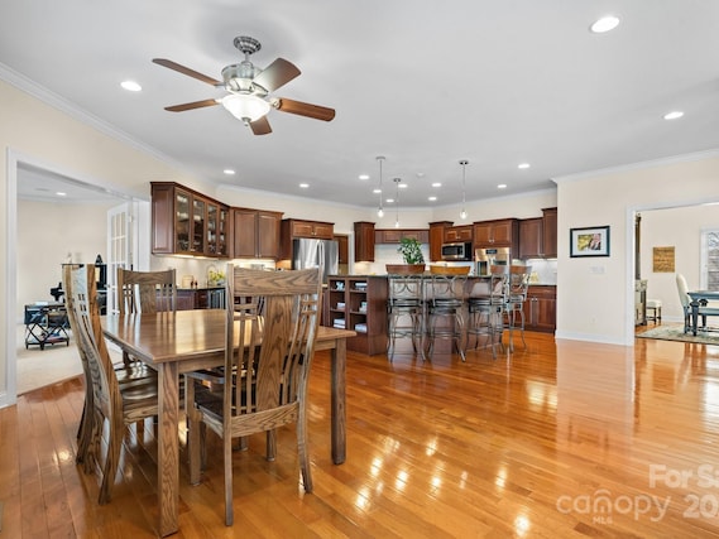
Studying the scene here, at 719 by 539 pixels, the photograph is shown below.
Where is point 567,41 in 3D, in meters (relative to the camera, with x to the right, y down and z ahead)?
(1.40, -1.53, 2.44)

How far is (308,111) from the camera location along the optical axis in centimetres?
264

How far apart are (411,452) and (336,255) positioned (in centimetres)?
604

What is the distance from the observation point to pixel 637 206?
5.23 meters

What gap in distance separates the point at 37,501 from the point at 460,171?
5636 mm

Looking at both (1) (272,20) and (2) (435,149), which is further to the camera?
(2) (435,149)

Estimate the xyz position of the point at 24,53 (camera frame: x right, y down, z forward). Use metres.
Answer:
(-2.39, -1.55, 2.78)

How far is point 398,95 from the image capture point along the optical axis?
327 centimetres

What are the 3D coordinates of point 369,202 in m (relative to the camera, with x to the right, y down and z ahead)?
(0.24, -1.50, 8.37)

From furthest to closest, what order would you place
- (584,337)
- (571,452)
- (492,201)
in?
(492,201) → (584,337) → (571,452)

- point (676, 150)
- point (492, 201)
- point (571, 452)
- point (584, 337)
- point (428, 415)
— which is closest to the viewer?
point (571, 452)

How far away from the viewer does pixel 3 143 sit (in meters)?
3.11

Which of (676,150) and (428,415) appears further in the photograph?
(676,150)

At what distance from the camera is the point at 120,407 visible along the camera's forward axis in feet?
5.81

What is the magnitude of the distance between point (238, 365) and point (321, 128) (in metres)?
3.15

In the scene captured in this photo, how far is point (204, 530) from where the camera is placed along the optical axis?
1.59 meters

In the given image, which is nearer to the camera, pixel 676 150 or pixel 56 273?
pixel 676 150

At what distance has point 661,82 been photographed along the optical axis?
296 centimetres

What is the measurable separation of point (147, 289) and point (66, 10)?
6.47 ft

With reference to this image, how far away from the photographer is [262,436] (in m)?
2.56

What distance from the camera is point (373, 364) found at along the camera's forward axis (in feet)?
14.4

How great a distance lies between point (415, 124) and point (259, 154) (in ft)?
7.26

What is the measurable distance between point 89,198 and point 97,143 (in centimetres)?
499
